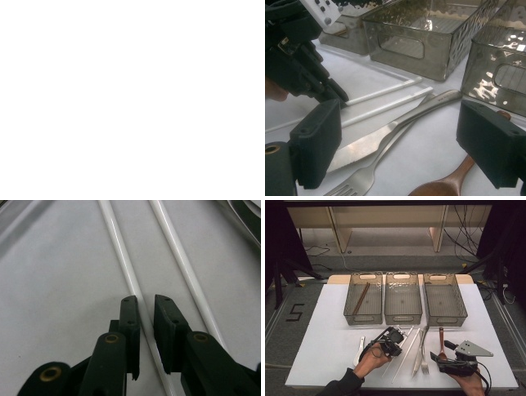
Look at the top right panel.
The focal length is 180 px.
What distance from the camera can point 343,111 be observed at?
0.800 feet

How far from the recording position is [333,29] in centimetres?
35.3

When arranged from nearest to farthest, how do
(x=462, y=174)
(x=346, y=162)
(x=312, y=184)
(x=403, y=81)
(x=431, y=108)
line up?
(x=312, y=184) < (x=462, y=174) < (x=346, y=162) < (x=431, y=108) < (x=403, y=81)

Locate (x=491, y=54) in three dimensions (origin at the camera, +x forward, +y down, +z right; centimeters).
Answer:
(19.2, -4.6, 10.0)

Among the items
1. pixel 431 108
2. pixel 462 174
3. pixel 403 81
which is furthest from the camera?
pixel 403 81

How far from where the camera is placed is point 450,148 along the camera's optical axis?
0.633ft

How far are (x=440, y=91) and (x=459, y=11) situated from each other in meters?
0.285

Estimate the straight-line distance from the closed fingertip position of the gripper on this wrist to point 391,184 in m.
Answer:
0.094

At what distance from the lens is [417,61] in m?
0.273

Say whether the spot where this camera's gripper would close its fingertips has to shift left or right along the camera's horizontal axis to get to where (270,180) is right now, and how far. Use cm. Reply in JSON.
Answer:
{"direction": "left", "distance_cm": 3.4}

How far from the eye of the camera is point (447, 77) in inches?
10.82

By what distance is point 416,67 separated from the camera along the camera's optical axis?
0.280 metres

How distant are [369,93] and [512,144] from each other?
21.7 centimetres

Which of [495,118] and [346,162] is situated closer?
[495,118]

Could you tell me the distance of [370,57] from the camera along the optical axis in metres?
0.332

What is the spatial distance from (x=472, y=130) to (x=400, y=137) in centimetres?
12.4

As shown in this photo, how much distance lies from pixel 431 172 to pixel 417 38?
0.169m

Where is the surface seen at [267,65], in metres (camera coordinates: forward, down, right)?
(0.155, -0.031, -0.119)

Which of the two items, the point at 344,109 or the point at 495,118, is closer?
the point at 495,118

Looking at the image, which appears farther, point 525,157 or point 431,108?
point 431,108

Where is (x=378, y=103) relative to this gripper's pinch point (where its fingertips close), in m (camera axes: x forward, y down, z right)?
(0.138, 0.001, -0.025)

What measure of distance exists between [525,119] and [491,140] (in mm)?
171

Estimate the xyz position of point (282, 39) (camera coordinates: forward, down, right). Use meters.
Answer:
(0.159, -0.055, -0.107)

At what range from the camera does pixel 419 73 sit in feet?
0.932

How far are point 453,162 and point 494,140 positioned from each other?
0.116 metres

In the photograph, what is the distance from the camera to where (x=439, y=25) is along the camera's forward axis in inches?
17.01

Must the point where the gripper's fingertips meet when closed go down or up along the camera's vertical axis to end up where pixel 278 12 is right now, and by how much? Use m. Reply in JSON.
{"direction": "up", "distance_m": 0.078}
